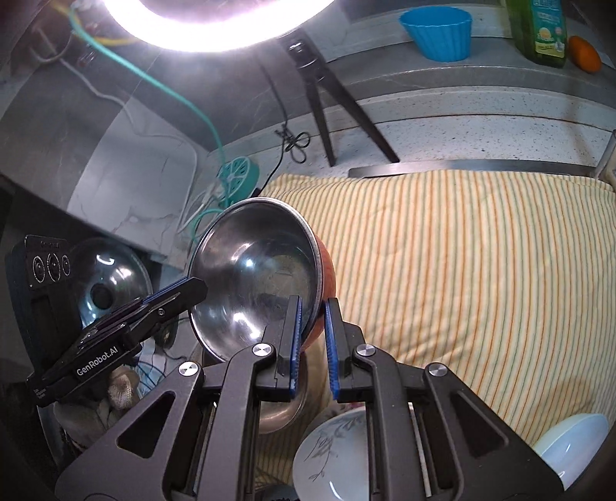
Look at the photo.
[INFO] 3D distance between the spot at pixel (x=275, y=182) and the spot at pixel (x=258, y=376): 33.5cm.
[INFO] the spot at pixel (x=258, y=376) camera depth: 6.8cm.
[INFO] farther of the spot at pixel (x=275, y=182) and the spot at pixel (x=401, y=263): The spot at pixel (x=275, y=182).
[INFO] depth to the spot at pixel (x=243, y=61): 28.1cm.
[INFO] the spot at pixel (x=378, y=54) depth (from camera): 28.6cm.
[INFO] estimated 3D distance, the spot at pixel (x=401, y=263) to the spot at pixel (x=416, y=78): 26.0cm.
